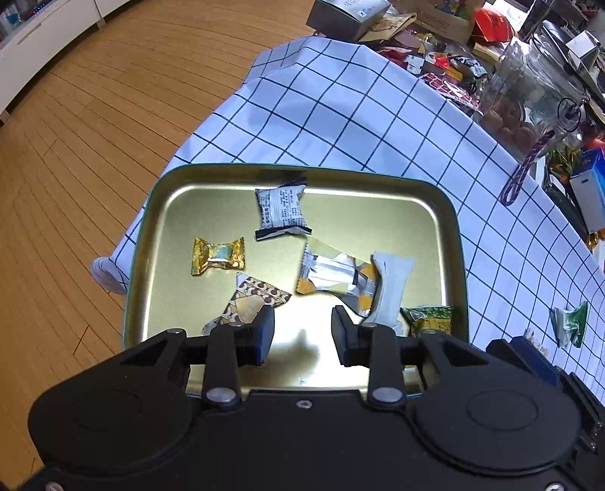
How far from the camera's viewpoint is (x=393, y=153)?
0.29 metres

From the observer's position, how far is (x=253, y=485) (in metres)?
0.04

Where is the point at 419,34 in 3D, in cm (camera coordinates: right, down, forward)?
(21.5, -39.9, 38.8)

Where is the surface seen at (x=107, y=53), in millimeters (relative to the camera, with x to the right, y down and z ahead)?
(-859, -838, 771)

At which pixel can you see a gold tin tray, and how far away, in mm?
(378, 193), 291 mm

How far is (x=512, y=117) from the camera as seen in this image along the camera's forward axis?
0.28 m

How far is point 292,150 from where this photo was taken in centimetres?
30.0

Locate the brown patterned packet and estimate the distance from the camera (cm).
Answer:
[249,302], 23.6 cm

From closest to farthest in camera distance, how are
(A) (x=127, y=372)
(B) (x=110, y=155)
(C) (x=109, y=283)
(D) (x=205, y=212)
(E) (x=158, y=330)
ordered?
(A) (x=127, y=372), (E) (x=158, y=330), (D) (x=205, y=212), (C) (x=109, y=283), (B) (x=110, y=155)

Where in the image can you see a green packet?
(571, 325)

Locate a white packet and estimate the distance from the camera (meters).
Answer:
(389, 287), 0.245 meters

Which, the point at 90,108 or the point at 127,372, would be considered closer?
the point at 127,372

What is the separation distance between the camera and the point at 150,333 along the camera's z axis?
0.729 ft

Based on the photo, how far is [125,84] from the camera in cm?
70.7

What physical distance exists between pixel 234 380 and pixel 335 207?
236 millimetres

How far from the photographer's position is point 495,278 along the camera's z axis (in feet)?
0.92

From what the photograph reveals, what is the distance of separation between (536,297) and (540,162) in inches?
8.78

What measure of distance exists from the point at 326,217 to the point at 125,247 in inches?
8.42

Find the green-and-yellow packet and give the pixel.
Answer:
(429, 321)

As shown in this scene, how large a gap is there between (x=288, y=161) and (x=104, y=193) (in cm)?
58.0

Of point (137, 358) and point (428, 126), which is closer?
point (137, 358)

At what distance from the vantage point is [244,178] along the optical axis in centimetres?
27.4
